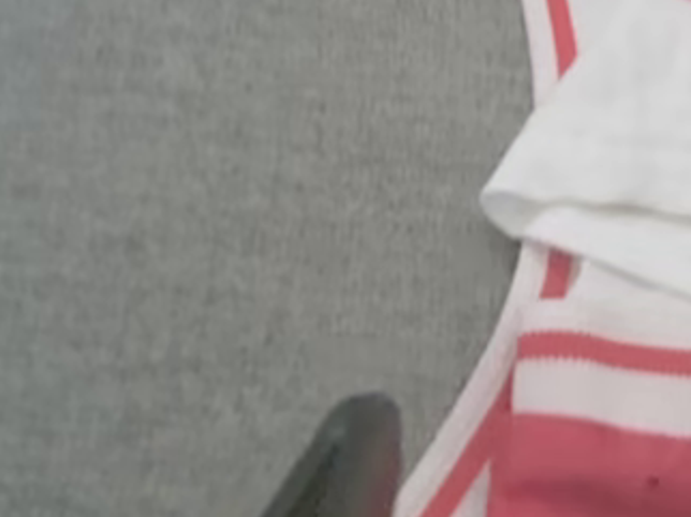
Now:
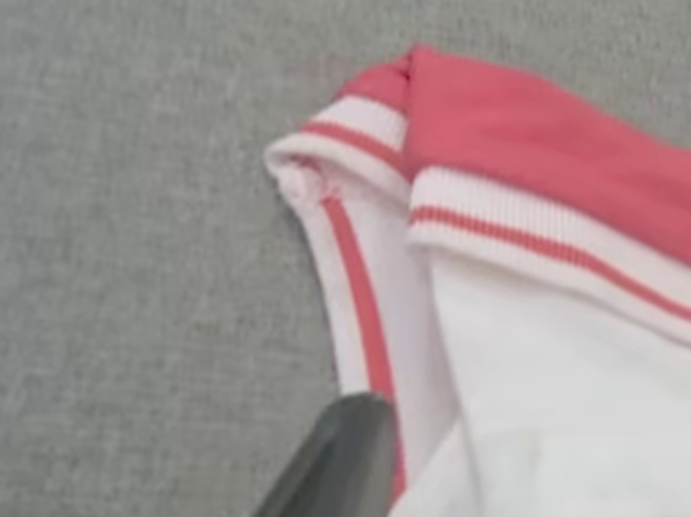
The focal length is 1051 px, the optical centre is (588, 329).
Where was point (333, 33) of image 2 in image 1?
out of view
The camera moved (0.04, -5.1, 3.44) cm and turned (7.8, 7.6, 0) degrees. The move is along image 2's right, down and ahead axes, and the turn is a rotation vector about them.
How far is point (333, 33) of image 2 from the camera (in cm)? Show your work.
In image 1: out of view, so can't triangulate
Depth ~ 19.9 cm
